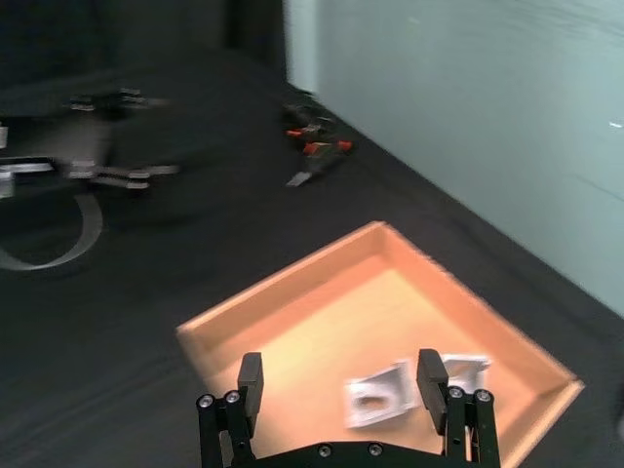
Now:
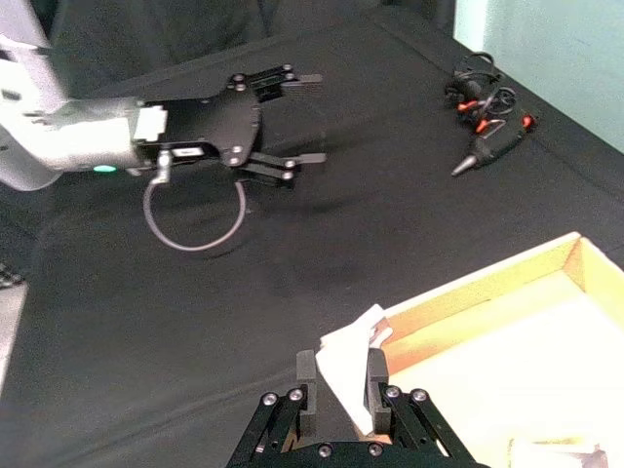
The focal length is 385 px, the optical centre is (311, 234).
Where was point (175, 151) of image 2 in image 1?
[18, 166]
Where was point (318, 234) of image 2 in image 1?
[174, 244]
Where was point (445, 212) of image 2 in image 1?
[285, 217]
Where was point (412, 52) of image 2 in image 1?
[252, 88]
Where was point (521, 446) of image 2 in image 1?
[351, 384]
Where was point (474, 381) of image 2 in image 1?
[315, 344]
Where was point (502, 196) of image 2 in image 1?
[329, 202]
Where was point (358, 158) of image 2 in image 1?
[208, 177]
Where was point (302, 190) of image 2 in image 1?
[157, 207]
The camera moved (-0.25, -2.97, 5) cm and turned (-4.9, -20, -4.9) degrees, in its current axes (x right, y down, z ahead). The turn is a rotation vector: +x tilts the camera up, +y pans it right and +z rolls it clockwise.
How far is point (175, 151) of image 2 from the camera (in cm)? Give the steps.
In image 1: (18, 166)
Lens distortion: small
With the camera's turn undone = (18, 166) rotated by (4.9, 20, 4.9) degrees = (195, 130)
Disparity in y = 130 - 151 = -21 px
Pixels from centre = 130 - 234 = -104 px
Depth = (focal length * move down - pixels from centre * move ahead) / disparity = (385 * (-2.97) - (-104) * 5) / (-21) = (-1143.45 - (-520)) / (-21) = -623.45 / (-21) = 29.7 cm
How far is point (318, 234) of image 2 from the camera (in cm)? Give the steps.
In image 1: (174, 244)
Lens distortion: small
With the camera's turn undone = (174, 244) rotated by (4.9, 20, 4.9) degrees = (315, 206)
Disparity in y = 206 - 234 = -28 px
Pixels from centre = 206 - 234 = -28 px
Depth = (focal length * move down - pixels from centre * move ahead) / disparity = (385 * (-2.97) - (-28) * 5) / (-28) = (-1143.45 - (-140)) / (-28) = -1003.45 / (-28) = 35.8 cm
